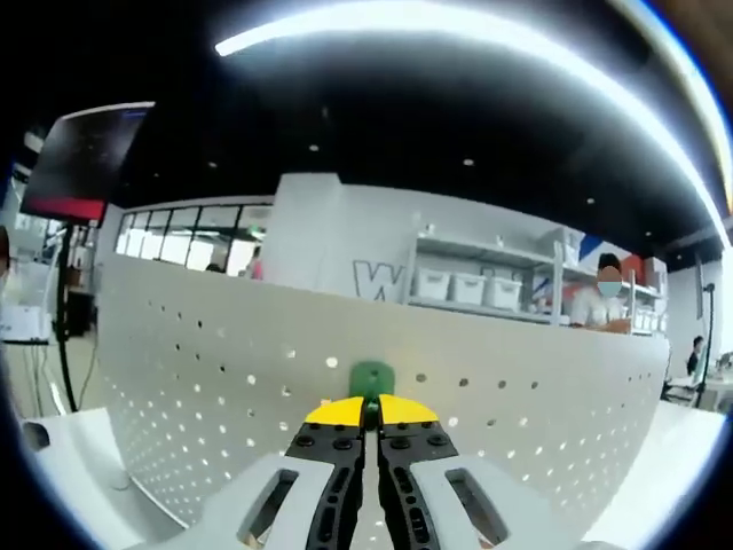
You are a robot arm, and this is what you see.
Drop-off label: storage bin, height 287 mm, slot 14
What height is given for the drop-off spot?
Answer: 287 mm
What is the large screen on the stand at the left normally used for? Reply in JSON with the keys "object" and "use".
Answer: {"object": "screen on a stand", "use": "displaying images, video or information"}
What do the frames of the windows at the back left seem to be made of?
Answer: The dark window frames seem to be made of metal.
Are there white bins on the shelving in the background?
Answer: Yes, there are.
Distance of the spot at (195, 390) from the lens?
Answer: about 0.4 feet
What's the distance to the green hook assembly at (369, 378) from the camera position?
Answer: about 0.4 feet
